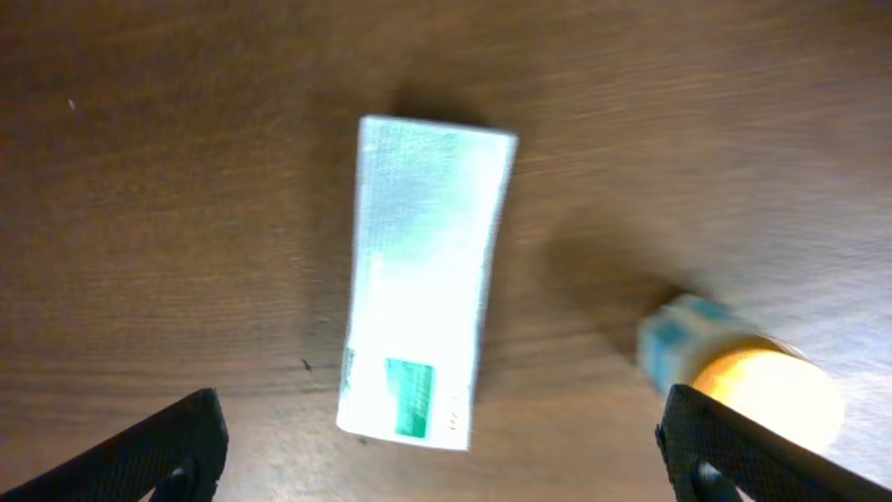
| the small bottle distance (gripper tips) | 3.8 inches |
